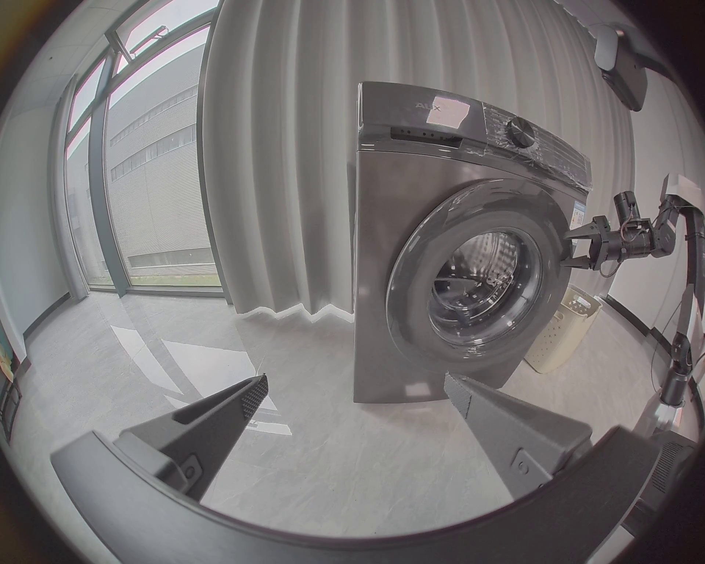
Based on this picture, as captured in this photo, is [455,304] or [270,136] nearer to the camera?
[455,304]

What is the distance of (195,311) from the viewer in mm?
1016

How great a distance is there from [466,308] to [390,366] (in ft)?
0.836

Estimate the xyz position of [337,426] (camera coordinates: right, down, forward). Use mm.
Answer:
(-44, 461, 510)

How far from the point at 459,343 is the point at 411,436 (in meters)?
0.334

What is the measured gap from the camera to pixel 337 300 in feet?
3.341

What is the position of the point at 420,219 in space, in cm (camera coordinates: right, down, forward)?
(11.8, -10.6, 30.6)

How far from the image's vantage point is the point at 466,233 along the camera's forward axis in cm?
31.5

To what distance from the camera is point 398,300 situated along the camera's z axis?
34.5 cm

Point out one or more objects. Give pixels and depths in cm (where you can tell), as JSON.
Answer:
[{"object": "tall window", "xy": [146, 184]}, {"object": "white curtain", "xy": [278, 184], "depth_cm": 76.1}]

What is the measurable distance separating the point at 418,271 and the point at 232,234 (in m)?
0.887

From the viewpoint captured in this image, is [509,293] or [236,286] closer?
[509,293]

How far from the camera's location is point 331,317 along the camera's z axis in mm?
1034

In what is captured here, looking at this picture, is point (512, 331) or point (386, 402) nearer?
point (512, 331)

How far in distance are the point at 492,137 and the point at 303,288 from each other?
93.5cm

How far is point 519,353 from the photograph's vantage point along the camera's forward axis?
18.35 inches

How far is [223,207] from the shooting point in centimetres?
75.3

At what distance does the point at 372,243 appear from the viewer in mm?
329
